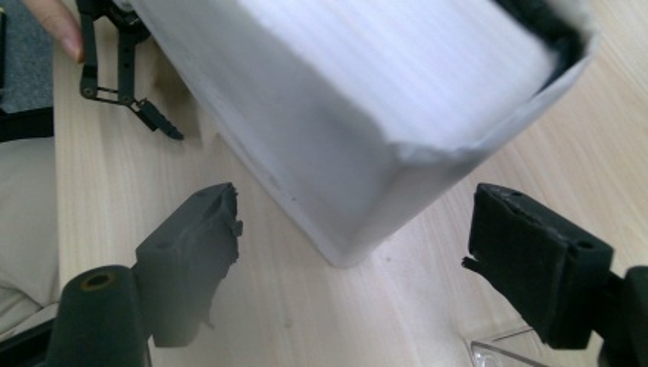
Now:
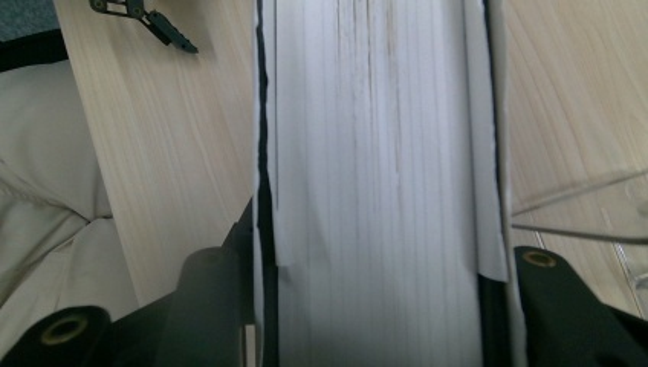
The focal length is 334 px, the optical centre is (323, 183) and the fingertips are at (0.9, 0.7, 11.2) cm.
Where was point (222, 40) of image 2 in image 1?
[209, 129]
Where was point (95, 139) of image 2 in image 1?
[60, 222]
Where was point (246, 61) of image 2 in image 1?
[232, 151]
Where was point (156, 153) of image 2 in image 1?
[123, 240]
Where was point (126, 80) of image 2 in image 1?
[107, 162]
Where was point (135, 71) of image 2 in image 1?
[118, 153]
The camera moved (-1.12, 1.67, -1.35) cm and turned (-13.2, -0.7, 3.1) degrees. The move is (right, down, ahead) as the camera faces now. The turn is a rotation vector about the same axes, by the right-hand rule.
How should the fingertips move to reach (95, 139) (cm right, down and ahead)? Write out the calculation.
Same point in image 1: (60, 222)
Lens distortion: small
Without the rotation = (60, 222) rotated by (13.2, 0.7, -3.1) degrees = (68, 159)
Parallax in x = 68 − 95 = -27 px
Pixels from centre = 68 − 323 = -255 px
Depth = (focal length × move right − pixels from centre × move ahead) / parallax = (334 × (-1.12) − (-255) × (-1.35)) / (-27) = (-374.08 − 344.25) / (-27) = -718.33 / (-27) = 26.6 cm
Right of the camera ≈ -18.4 cm
Down from the camera ≈ -3.5 cm
Offset = (right, down, depth) − fingertips = (-18.4, -3.5, 26.6) − (0.9, 0.7, 11.2) = (-19.3, -4.2, 15.4) cm
Between the fingers? no
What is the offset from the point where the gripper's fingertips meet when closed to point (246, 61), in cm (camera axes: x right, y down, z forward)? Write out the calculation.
Same point in image 1: (232, 151)
Lens distortion: small
Without the rotation = (232, 151) rotated by (13.2, 0.7, -3.1) degrees = (228, 76)
Parallax in x = 228 − 246 = -18 px
Pixels from centre = 228 − 323 = -95 px
Depth = (focal length × move right − pixels from centre × move ahead) / parallax = (334 × (-1.12) − (-95) × (-1.35)) / (-18) = (-374.08 − 128.25) / (-18) = -502.33 / (-18) = 27.9 cm
Right of the camera = (x − centre x) × depth / focal length = (246 − 323) × 27.9 / 334 = -6.4 cm
Down from the camera = (y − centre y) × depth / focal length = (61 − 183) × 27.9 / 334 = -10.2 cm
Offset = (right, down, depth) − fingertips = (-6.4, -10.2, 27.9) − (0.9, 0.7, 11.2) = (-7.3, -10.9, 16.7) cm
Between the fingers? no
